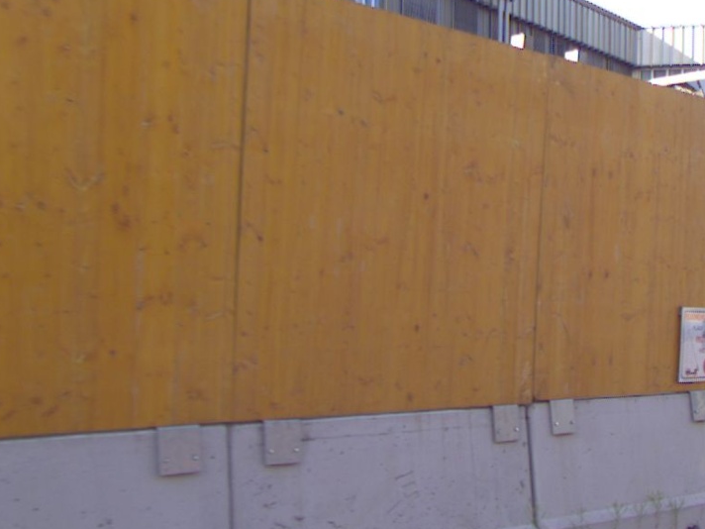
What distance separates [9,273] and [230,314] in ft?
3.26

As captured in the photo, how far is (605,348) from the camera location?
617cm

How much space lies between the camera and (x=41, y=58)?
163 inches

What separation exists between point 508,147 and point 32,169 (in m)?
2.66

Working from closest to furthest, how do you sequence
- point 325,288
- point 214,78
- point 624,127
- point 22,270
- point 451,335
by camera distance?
1. point 22,270
2. point 214,78
3. point 325,288
4. point 451,335
5. point 624,127

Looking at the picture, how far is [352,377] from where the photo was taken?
505cm

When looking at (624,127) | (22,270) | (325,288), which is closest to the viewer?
(22,270)

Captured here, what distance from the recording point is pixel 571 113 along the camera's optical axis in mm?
5920

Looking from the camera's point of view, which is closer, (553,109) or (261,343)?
(261,343)

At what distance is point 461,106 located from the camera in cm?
542

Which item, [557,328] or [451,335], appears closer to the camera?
[451,335]

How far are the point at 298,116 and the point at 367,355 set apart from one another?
1224 millimetres

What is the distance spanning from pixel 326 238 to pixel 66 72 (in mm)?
1420

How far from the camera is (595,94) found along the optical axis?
239 inches

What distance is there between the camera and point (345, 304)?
5.03 metres

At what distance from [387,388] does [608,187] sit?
2.06 meters

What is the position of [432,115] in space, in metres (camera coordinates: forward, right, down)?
(5.30, 0.44, -0.77)

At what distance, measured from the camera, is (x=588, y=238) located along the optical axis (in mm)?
6060

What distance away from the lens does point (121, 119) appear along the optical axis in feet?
14.2

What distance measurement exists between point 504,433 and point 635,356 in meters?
1.27

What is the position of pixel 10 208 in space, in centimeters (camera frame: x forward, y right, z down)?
(410, -135, -21)

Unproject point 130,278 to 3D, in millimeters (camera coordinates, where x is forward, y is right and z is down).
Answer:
(4376, -952, 65)
